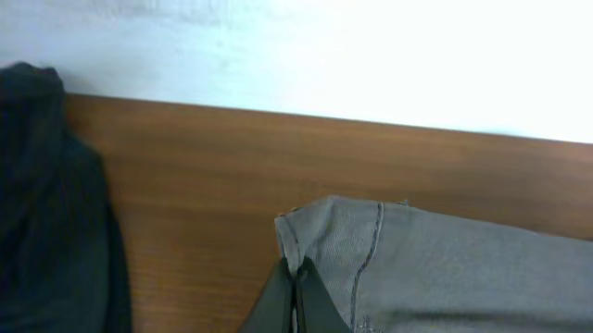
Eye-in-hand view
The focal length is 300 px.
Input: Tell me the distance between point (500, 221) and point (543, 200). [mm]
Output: About 76 mm.
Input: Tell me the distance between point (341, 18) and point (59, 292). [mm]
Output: About 346 mm.
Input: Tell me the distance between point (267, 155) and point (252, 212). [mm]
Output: About 76 mm.
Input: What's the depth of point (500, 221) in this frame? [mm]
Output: About 342 mm.
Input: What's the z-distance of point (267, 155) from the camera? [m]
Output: About 0.363 m.
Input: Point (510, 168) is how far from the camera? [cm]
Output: About 38.9 cm.
